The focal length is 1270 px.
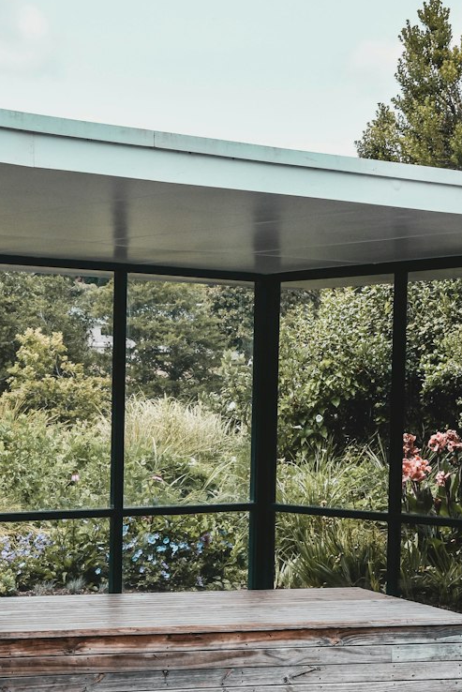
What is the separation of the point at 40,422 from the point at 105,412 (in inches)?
21.4

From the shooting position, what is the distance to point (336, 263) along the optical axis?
9282 mm

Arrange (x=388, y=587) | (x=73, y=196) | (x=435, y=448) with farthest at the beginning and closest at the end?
(x=435, y=448)
(x=388, y=587)
(x=73, y=196)

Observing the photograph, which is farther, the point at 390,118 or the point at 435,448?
the point at 390,118

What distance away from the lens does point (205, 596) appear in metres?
7.35

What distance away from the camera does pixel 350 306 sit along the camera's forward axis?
11.4m

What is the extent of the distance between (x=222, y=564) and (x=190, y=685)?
134 inches

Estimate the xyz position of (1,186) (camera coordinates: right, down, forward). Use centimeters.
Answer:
(-105, -73, 586)

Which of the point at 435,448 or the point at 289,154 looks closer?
the point at 289,154

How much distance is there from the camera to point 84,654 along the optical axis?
6142 mm

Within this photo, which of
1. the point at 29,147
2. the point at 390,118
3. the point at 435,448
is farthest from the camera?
the point at 390,118

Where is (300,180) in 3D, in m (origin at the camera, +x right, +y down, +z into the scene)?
(0.32, -0.77, 6.05)

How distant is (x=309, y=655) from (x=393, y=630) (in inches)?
18.9

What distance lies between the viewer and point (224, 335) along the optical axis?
9811 mm

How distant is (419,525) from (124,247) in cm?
316

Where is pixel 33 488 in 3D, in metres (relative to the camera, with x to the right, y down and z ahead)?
(-1.37, 0.98, 8.74)

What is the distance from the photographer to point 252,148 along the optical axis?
5865 millimetres

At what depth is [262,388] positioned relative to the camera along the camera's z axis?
10003 mm

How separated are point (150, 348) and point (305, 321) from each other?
1.85 meters

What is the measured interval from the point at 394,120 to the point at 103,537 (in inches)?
271

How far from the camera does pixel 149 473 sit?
30.6 ft

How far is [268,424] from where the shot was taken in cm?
1000
